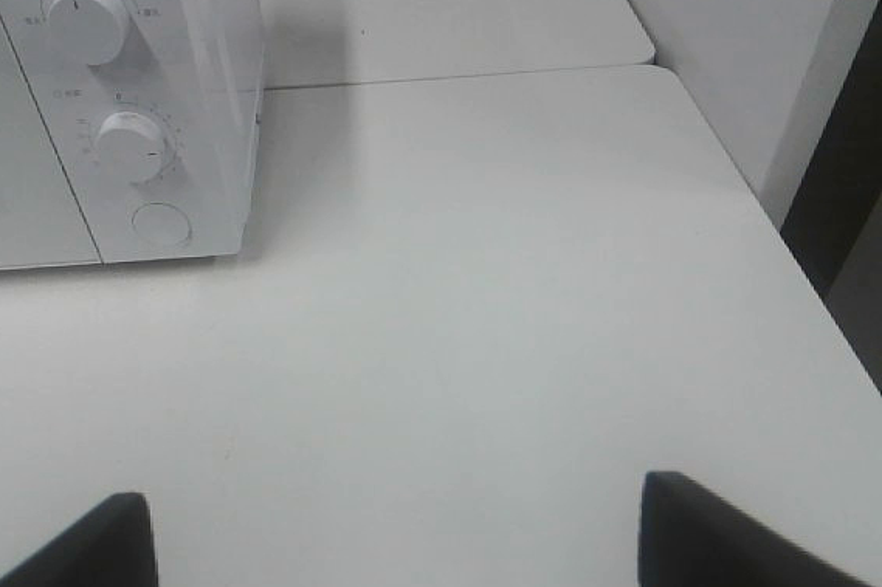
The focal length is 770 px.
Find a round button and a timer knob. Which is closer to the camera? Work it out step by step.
Round button: pixel (160, 222), depth ≈ 49.6 cm
Timer knob: pixel (132, 144), depth ≈ 43.7 cm
Comparison: 43.7 < 49.6
Answer: timer knob
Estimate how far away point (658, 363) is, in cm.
46.2
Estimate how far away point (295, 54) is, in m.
0.735
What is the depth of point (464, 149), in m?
0.623
